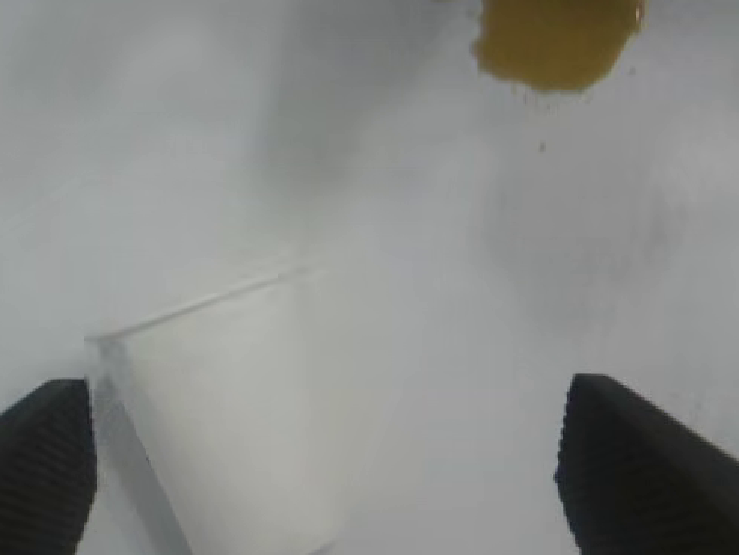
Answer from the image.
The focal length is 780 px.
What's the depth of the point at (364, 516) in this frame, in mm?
Looks like 277 mm.

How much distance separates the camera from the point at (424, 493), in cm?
Close to 27.6 cm.

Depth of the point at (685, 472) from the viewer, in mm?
Roughly 92 mm from the viewpoint.

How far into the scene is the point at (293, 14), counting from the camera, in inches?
The point at (293, 14) sits about 11.8 in away.

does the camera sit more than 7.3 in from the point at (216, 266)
yes

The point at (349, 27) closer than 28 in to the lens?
yes

